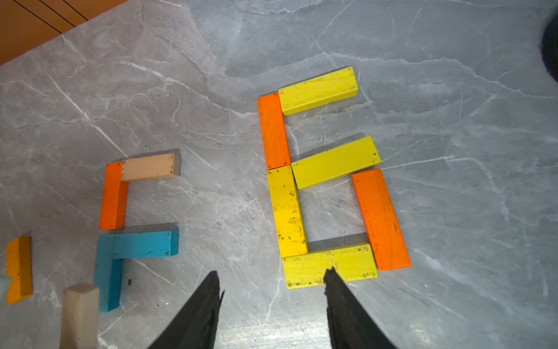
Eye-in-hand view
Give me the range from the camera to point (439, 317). 180mm
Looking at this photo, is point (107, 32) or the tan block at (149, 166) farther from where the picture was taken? point (107, 32)
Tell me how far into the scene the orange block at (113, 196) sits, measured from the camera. 280mm
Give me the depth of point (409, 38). 233mm
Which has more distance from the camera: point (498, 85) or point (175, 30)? point (175, 30)
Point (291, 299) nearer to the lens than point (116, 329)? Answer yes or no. yes
